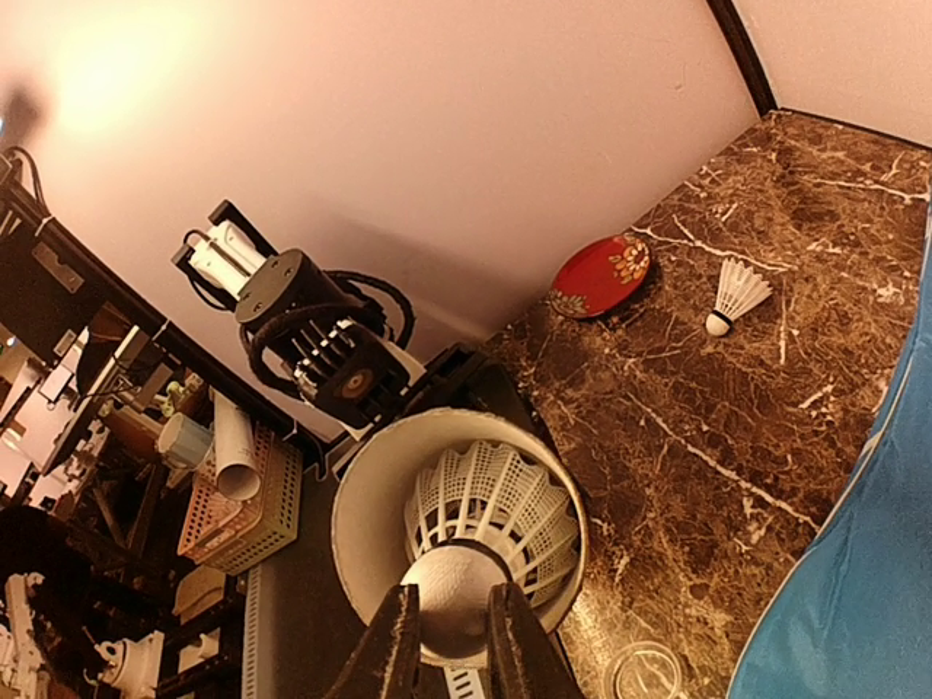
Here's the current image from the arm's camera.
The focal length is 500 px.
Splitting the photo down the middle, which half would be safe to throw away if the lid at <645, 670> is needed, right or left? Left.
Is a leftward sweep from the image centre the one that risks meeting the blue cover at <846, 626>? No.
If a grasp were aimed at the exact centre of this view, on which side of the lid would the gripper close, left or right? Left.
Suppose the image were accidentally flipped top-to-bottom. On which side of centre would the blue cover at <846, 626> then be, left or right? Right.
